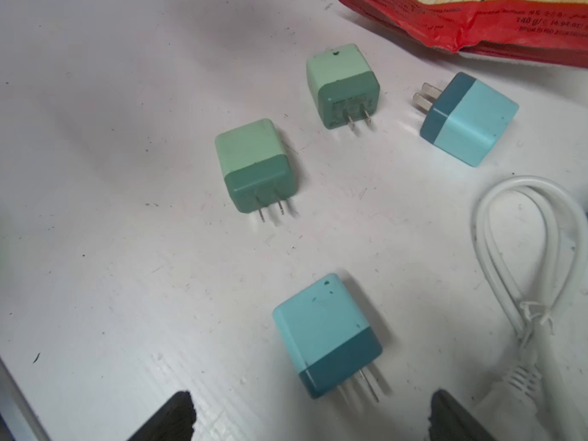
Prompt: How far left/right, up/down and in/out from the fingertips is the green plug at pixel column 257, row 167?
Response: The arm brings its fingertips to the green plug at pixel column 257, row 167 by translating the gripper 3.1 centimeters to the left, 4.7 centimeters up and 11.0 centimeters forward.

Prompt: How far left/right, up/down and in/out from the fingertips is the pale blue plug at pixel column 469, row 118?
Response: The arm brings its fingertips to the pale blue plug at pixel column 469, row 118 by translating the gripper 10.0 centimeters to the right, 7.1 centimeters up and 12.7 centimeters forward.

